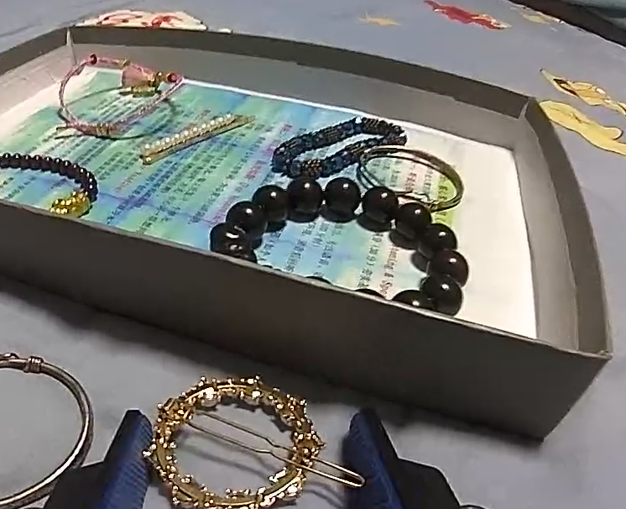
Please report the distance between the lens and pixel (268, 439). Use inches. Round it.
Roughly 5 inches from the viewpoint.
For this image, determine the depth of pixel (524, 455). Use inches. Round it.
Roughly 5 inches.
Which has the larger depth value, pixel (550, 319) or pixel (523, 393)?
Looks like pixel (550, 319).
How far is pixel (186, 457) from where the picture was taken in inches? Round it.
Approximately 4 inches.
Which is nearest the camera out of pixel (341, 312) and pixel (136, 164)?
I'd say pixel (341, 312).
